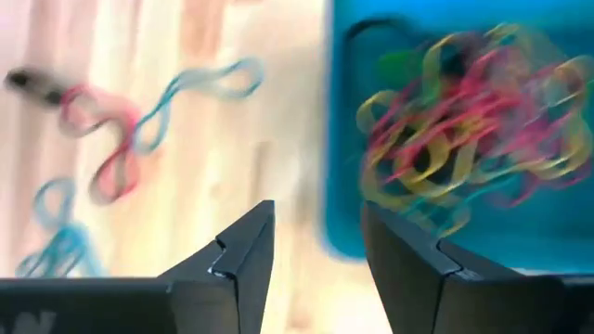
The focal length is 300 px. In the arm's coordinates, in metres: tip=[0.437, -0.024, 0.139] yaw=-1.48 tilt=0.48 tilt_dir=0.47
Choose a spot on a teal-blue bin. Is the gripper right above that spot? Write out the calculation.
Teal-blue bin: at (535, 237)
Where the gripper would land: (340, 204)
Error right in the picture ≈ 0.147 m
Error up in the picture ≈ -0.024 m
Picture right, in the arm's axes = (cos(yaw), sin(yaw)) = (cos(-1.48), sin(-1.48)) = (0.091, -0.996)
Picture up, in the arm's axes = (-sin(yaw), cos(yaw)) = (0.996, 0.091)
Move = error right · picture right + error up · picture up = 0.147 · (0.091, -0.996) + (-0.024) · (0.996, 0.091) = (-0.011, -0.149) m
New position = tip + move = (0.437, -0.024) + (-0.011, -0.149) = (0.426, -0.173) m
Length of the move = √((-0.011)² + (-0.149)²) = 0.149 m
Lined up (within 0.02 m)? 0.149 ≥ 0.02, so no
